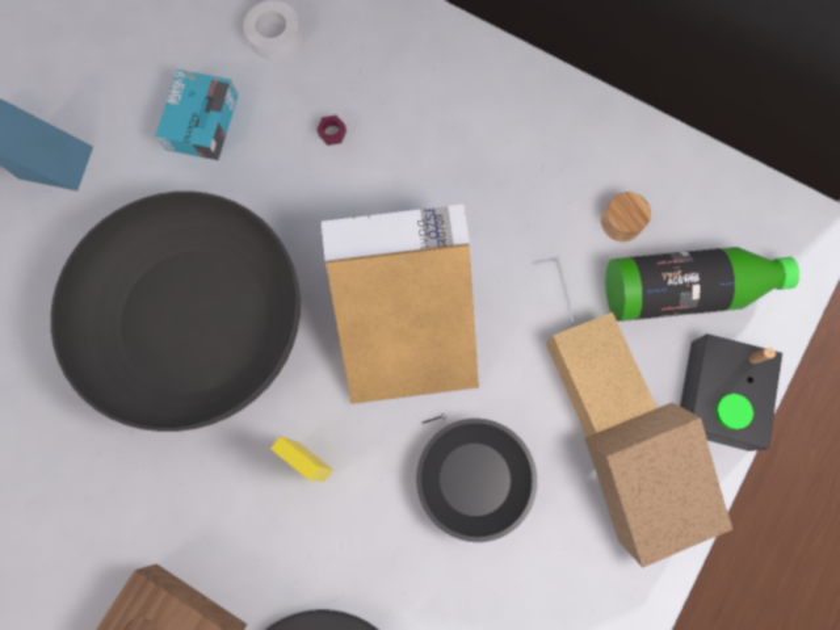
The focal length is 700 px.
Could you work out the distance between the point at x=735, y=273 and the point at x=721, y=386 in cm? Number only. 10.0
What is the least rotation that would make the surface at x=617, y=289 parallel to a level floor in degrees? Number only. 90
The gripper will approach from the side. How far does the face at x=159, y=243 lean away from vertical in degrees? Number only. 58
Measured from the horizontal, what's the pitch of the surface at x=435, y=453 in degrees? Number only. 53
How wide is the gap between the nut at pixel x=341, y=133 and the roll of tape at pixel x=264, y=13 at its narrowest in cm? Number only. 8.8
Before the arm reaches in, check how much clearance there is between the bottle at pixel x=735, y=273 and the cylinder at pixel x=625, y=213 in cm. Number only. 2.5
